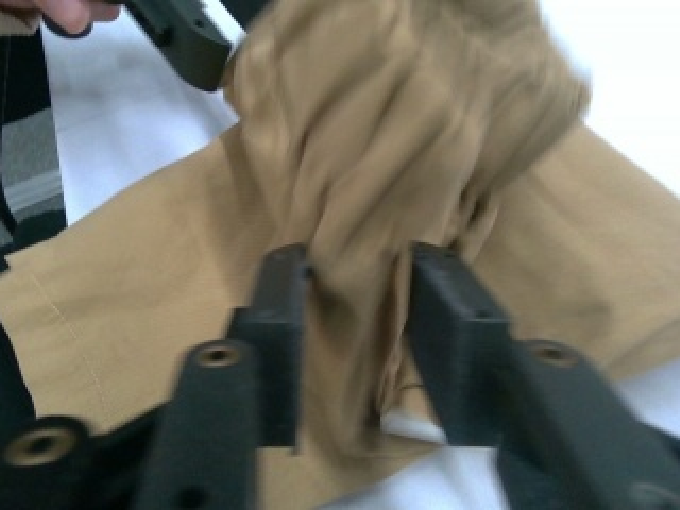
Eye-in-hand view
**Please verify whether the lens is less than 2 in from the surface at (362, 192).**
No

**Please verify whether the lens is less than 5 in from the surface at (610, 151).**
No

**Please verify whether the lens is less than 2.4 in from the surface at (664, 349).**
No

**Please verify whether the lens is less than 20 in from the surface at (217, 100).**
Yes

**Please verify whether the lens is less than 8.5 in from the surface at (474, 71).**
Yes

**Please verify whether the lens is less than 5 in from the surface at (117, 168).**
No

